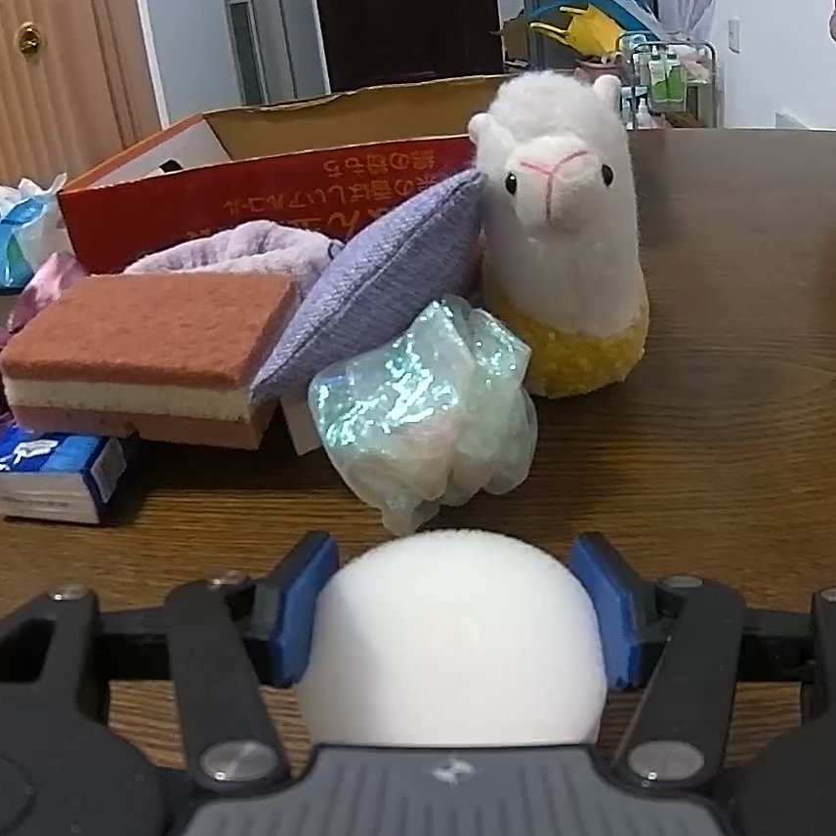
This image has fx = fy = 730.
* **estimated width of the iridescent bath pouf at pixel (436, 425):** 2.3 inches
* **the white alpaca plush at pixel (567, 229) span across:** 1.9 inches
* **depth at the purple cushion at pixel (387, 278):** 8.1 inches
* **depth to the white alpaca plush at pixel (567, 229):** 7.9 inches
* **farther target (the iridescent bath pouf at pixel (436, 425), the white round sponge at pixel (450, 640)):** the iridescent bath pouf
